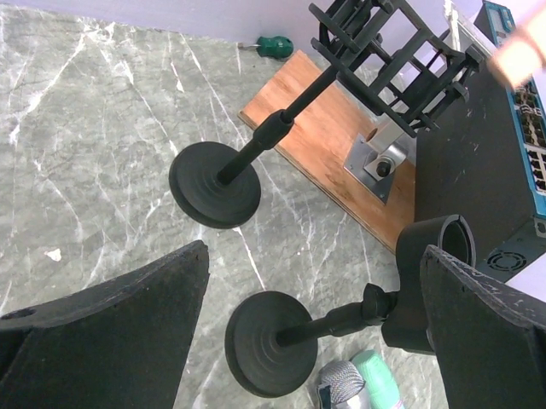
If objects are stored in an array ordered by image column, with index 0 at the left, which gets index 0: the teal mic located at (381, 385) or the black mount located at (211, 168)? the black mount
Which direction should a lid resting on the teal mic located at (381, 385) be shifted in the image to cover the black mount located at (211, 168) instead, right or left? left
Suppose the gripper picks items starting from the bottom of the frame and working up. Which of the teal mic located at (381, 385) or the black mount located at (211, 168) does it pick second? the black mount
